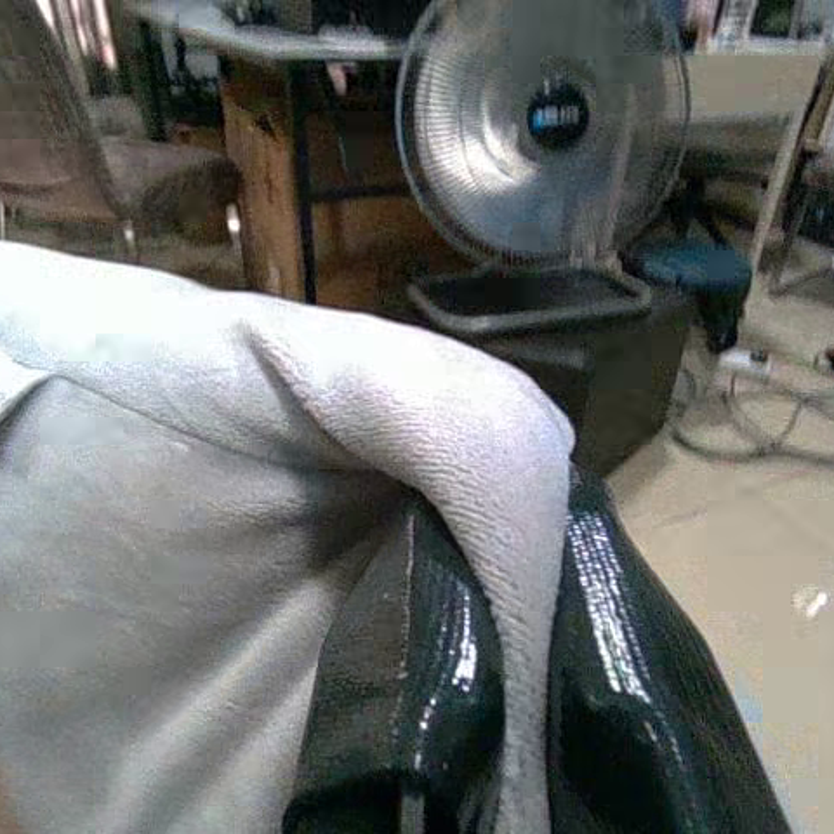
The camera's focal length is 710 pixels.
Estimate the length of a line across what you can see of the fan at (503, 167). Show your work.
Actual size ≈ 41.6 cm
Edges: (405, 167), (678, 167)
Apparent size = 678 - 405 = 273 px
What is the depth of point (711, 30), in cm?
134.5
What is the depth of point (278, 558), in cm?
10.2
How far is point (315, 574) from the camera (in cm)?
10.2
